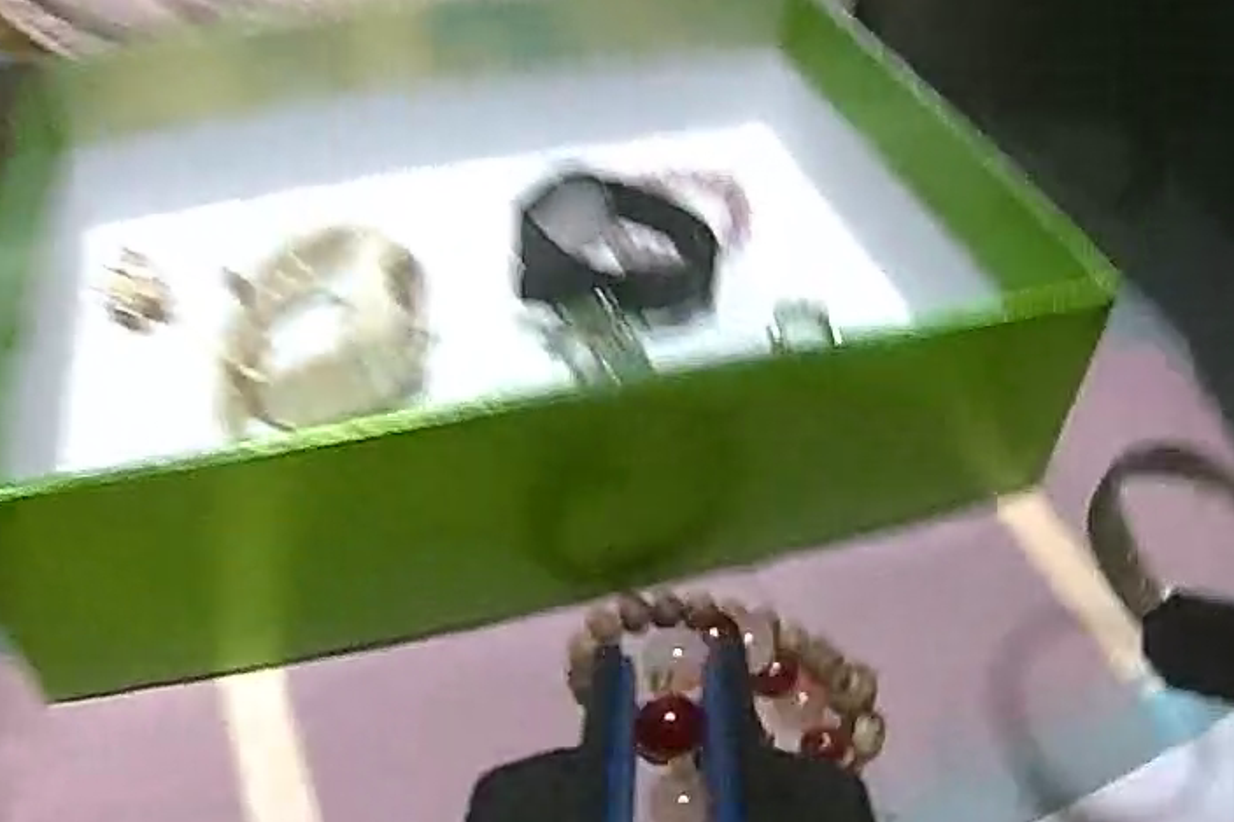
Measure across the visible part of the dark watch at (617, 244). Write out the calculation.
Real span: about 6.2 cm
Endpoints: (518, 233), (718, 257)
Span in pixels = sqrt((718 - 518)^2 + (257 - 233)^2) = 201 px
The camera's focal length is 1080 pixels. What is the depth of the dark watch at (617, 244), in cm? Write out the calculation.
Distance from the camera = focal length * real span / span in pixels = 1080 * 6.2 / 201 = 33.3 cm
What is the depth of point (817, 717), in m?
0.24
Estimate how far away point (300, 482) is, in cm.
20.2
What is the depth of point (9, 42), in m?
0.38
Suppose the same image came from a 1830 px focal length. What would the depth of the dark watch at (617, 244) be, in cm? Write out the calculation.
Distance from the camera = focal length * real span / span in pixels = 1830 * 6.2 / 201 = 56.4 cm
